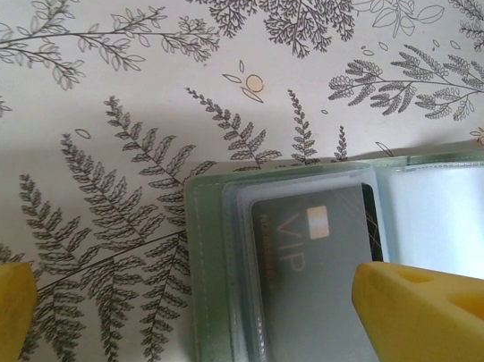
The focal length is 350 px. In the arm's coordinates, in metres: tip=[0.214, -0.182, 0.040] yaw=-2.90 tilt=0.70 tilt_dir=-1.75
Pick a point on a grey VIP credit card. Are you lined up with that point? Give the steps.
Grey VIP credit card: at (314, 273)
Spot straight below the gripper: (179, 262)
Error right in the image ≈ 0.044 m
Error up in the image ≈ -0.005 m
Image right, in the arm's axes = (cos(yaw), sin(yaw)) = (cos(-2.90), sin(-2.90)) = (-0.971, -0.239)
Image up, in the arm's axes = (-sin(yaw), cos(yaw)) = (0.239, -0.971)
Move = error right × image right + error up × image up = 0.044 × (-0.971, -0.239) + (-0.005) × (0.239, -0.971) = (-0.044, -0.006) m
New position = tip + move = (0.214, -0.182) + (-0.044, -0.006) = (0.170, -0.188) m
Length of the move = √((-0.044)² + (-0.006)²) = 0.044 m
Lined up (within 0.02 m)? 0.044 ≥ 0.02, so no
